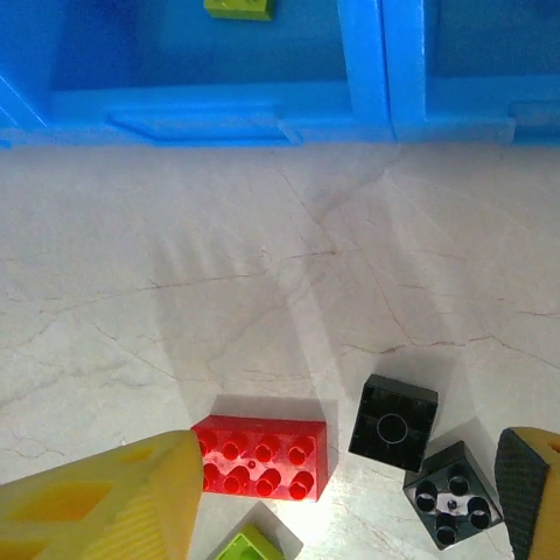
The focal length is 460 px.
Tell me whether the blue bin at <543, 78> needs to go down or up in the image to reach the red lego at <256, 457>. Answer in JSON.
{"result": "down"}

Is it left or right that the blue bin at <543, 78> needs to move in order to be horizontally centred in the image? Answer in JSON.
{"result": "left"}

Relative to the red lego at <256, 457>, is the gripper on the right or the left in this photo? Answer in JSON.
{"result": "right"}

